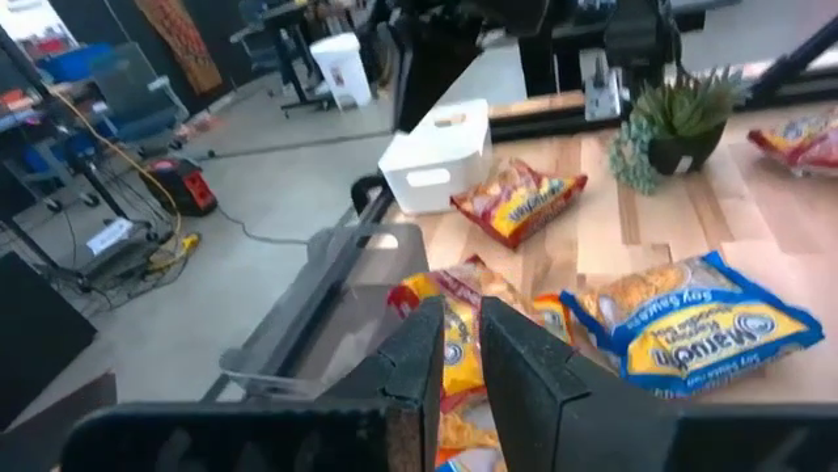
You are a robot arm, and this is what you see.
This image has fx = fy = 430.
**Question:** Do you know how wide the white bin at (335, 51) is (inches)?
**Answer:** ~14.3 inches

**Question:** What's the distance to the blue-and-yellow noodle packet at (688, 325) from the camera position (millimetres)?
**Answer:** ~313 millimetres

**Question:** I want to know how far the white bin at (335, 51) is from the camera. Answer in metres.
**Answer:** ~3.694 metres

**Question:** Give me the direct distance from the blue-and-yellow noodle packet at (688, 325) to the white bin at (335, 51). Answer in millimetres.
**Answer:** ~3907 millimetres

